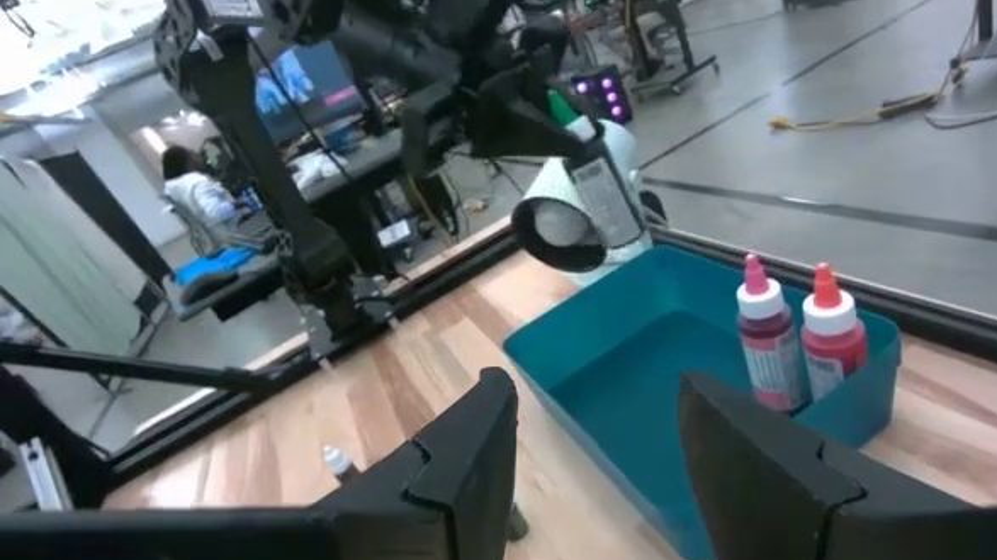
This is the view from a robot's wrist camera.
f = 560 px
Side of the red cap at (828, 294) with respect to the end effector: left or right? right
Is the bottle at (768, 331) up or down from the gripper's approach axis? down
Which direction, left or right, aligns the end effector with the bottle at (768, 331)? right
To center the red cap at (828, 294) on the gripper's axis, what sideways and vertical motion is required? 152 mm to the right; 56 mm down
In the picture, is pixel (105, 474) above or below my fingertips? below
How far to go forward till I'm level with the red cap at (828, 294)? about 203 mm
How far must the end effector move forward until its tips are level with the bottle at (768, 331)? about 232 mm
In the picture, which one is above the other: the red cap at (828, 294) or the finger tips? the red cap at (828, 294)
